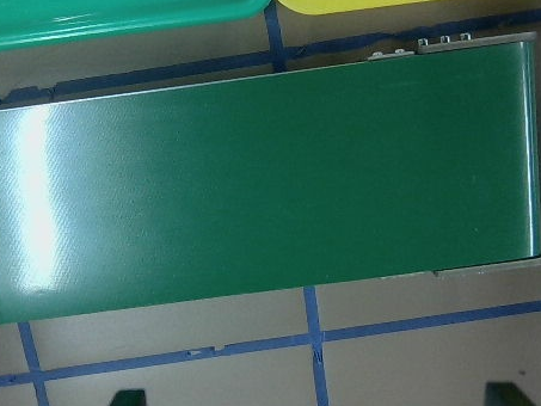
estimated 3D distance, the point at <233, 323> to the point at <232, 127>: 186mm
the point at <233, 323> distance to camera: 478mm
nearest to cam (the point at <232, 127>|the point at <331, 327>): the point at <232, 127>
the point at <232, 324> to the point at <392, 266> straight line: 158mm
farther from viewpoint the point at <94, 207> vs the point at <381, 403>: the point at <381, 403>
Distance (the point at <94, 207>, the point at <331, 327>): 224mm
the point at <232, 324> z distance from camera: 478mm
the point at <392, 266> distance from viewpoint: 392mm
